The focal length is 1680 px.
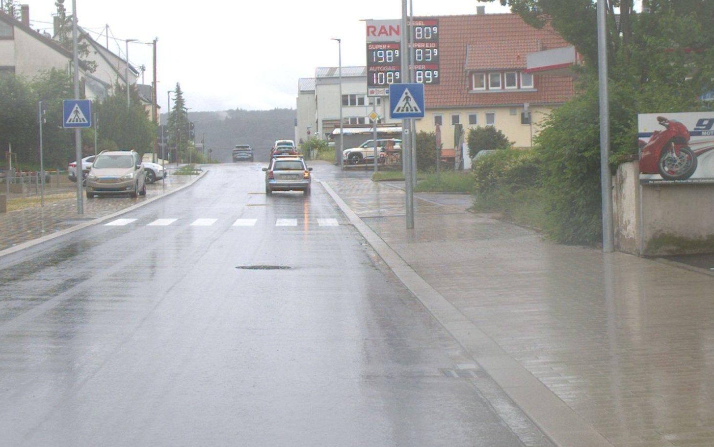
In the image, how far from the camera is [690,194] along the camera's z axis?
24.0m

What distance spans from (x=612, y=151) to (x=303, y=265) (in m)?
11.3

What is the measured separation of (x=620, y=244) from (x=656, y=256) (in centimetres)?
133

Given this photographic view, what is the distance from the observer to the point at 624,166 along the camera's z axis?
2516cm

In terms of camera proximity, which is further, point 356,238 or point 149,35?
point 149,35

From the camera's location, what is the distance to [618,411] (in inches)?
403

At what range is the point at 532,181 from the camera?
4267 cm

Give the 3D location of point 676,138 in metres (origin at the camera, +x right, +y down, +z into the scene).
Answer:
(4.54, -1.19, 23.90)

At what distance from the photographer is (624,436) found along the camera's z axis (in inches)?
372

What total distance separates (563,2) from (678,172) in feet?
49.6

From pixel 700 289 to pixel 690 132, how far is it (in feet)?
7.30

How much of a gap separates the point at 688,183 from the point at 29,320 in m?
25.5

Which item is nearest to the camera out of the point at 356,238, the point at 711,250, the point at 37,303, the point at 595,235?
the point at 711,250

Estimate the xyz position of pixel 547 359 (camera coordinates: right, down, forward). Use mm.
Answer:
(1491, 1058, 13224)

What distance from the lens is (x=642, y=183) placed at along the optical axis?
80.9ft

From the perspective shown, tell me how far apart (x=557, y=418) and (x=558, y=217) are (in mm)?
20336

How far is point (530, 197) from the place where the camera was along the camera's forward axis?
38202 millimetres

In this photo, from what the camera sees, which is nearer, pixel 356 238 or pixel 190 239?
pixel 356 238

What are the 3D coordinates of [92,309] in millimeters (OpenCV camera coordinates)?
(-7221, 2326, 45879)

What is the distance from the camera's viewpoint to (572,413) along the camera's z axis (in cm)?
1027

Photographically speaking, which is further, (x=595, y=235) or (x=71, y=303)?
(x=71, y=303)

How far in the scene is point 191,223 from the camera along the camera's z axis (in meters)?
46.0

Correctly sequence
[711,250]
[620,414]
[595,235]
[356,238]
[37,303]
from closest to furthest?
[620,414] → [711,250] → [595,235] → [356,238] → [37,303]
